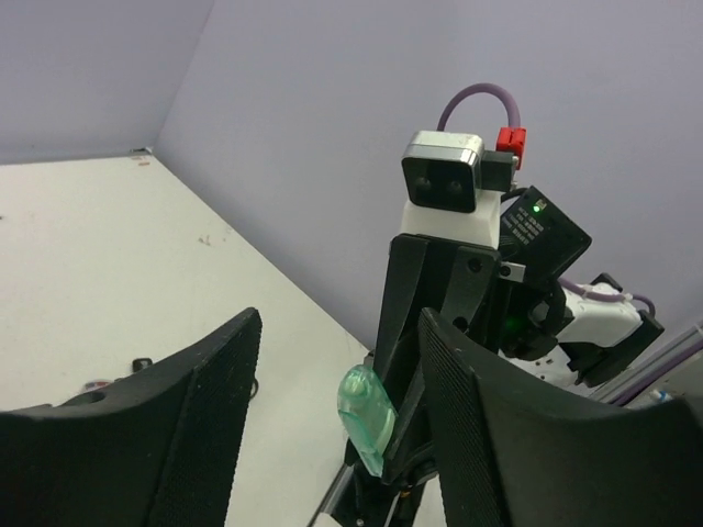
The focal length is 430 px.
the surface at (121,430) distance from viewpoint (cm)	6.2
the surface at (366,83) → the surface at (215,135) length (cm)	35.2
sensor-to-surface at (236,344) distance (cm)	11.8
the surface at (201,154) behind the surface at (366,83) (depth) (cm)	17.0
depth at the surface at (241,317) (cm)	13.5
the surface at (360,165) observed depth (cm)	80.8
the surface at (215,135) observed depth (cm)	90.7
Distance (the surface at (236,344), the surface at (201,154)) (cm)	91.1
